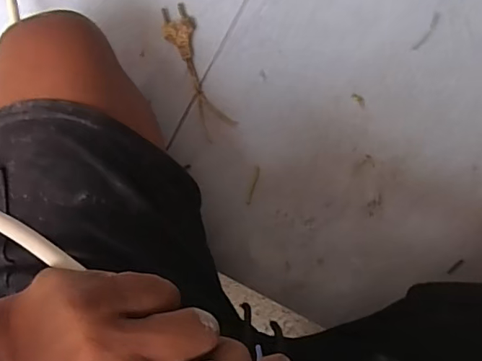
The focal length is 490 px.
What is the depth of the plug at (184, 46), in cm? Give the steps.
Endpoints: (164, 8), (204, 126)
Physical size ≈ 13.2 cm
Size in the image = √((204 - 164)² + (126 - 8)²) = 125 px
Distance = focal length × physical size / size in the image = 490 × 13.2 / 125 = 51.7 cm
